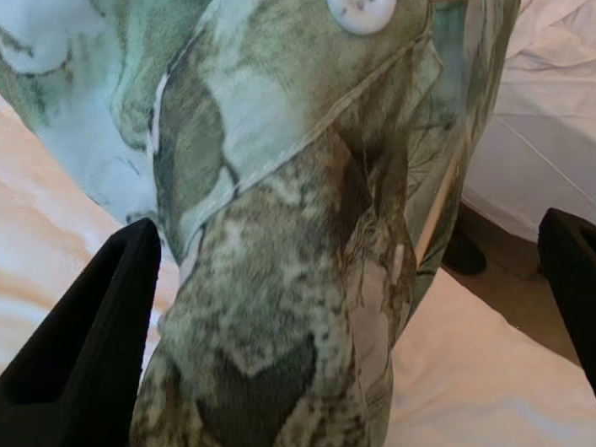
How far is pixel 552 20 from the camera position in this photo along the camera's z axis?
2.926 feet

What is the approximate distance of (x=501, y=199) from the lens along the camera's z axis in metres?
1.015

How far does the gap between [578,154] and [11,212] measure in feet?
2.752

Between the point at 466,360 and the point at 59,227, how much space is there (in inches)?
15.66

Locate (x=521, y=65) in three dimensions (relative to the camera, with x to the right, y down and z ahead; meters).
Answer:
(0.357, -0.252, 0.882)

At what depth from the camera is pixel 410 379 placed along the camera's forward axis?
0.470 meters

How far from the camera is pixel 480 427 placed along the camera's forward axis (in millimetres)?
452

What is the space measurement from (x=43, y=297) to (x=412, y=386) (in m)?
0.328

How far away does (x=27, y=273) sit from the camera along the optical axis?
1.551ft

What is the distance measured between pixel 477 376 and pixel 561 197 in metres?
0.591

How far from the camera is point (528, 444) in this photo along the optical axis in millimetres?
453

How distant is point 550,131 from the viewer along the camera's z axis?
0.905 metres

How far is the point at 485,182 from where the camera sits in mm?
1015

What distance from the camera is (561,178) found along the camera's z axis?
0.938 m

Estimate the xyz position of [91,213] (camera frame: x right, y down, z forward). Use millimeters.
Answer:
(-198, -9, 523)

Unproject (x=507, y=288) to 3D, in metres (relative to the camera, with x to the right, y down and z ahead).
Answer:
(0.514, 0.158, 1.322)
